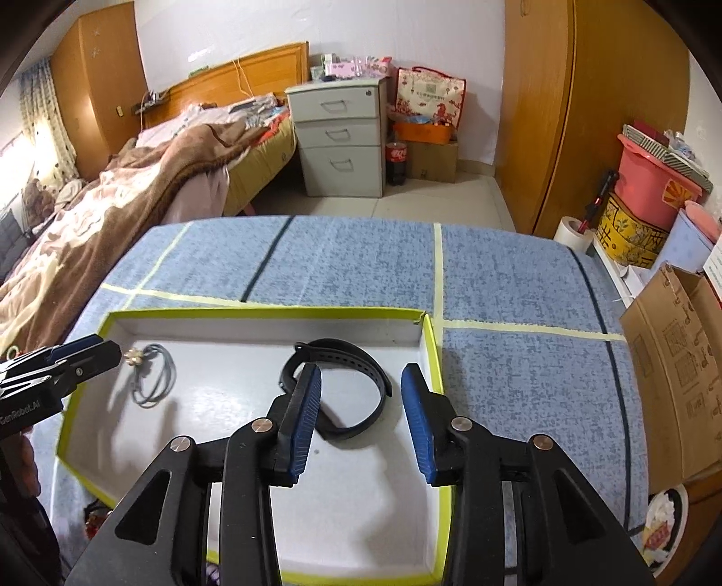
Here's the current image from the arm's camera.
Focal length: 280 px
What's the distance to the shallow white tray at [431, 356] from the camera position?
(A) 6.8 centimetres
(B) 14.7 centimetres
(B) 14.7 centimetres
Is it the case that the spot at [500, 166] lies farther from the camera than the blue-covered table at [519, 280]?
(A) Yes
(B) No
(A) Yes
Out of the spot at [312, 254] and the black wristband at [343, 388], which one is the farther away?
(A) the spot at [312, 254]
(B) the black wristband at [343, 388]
(A) the spot at [312, 254]
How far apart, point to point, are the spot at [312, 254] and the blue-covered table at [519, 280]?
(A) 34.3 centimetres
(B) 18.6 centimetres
(B) 18.6 centimetres
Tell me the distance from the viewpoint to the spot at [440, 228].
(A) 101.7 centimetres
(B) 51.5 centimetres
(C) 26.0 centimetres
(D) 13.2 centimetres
(C) 26.0 centimetres
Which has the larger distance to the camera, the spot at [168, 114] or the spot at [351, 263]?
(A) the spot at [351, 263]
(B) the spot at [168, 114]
(B) the spot at [168, 114]
